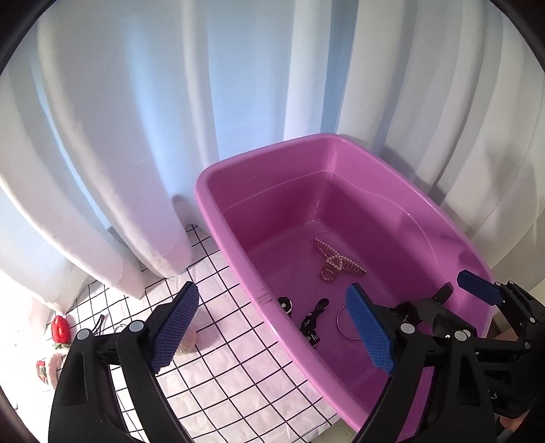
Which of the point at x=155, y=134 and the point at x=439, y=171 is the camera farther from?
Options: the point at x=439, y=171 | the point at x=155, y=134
the point at x=439, y=171
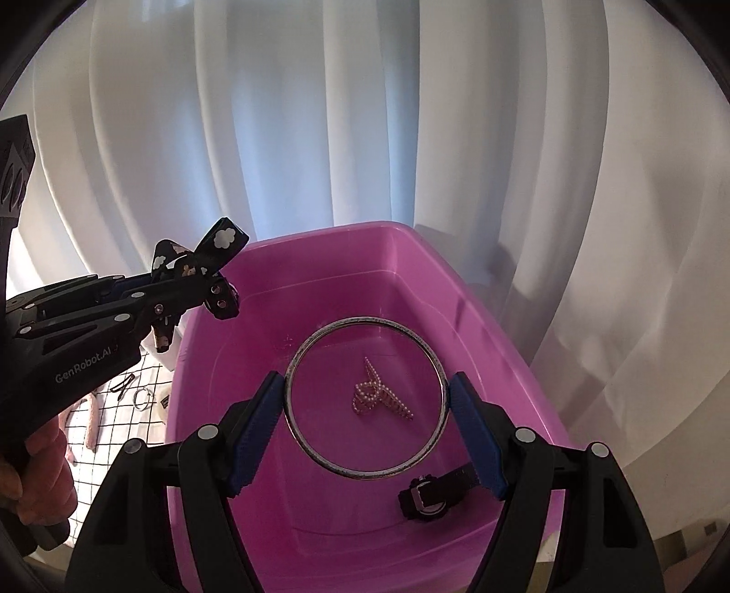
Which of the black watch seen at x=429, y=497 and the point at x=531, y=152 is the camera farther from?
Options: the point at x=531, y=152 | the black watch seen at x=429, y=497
the point at x=531, y=152
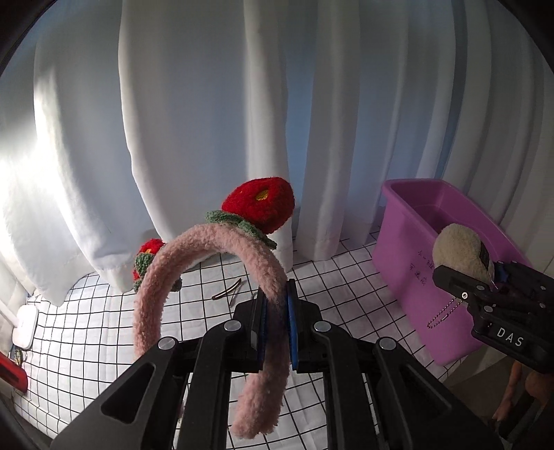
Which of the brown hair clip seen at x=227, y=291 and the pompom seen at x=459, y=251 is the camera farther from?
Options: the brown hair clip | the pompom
the brown hair clip
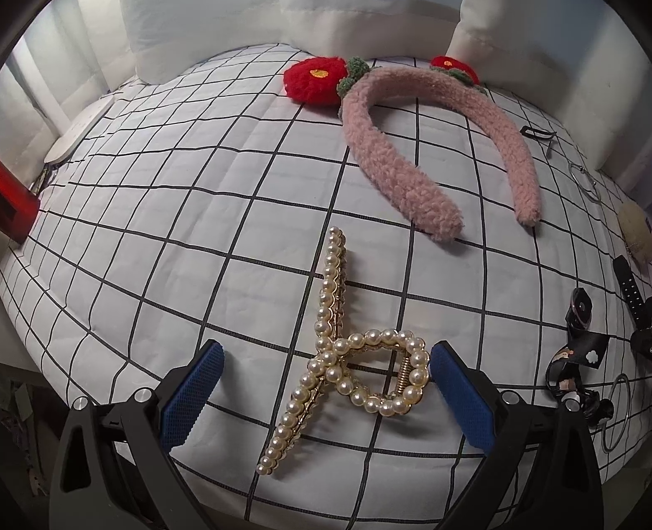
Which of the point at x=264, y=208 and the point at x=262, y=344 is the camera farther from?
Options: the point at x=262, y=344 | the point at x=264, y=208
the point at x=264, y=208
